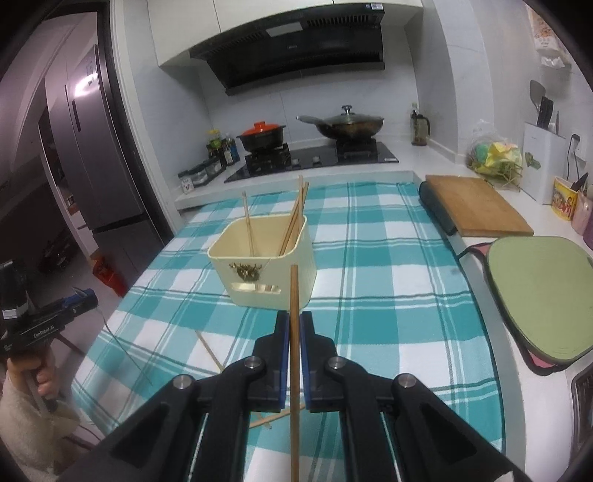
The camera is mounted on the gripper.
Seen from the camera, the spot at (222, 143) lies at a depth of 119 cm.
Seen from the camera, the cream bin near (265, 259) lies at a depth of 33 cm.
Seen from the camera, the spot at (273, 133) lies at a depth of 94 cm.
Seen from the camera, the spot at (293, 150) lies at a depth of 122 cm.
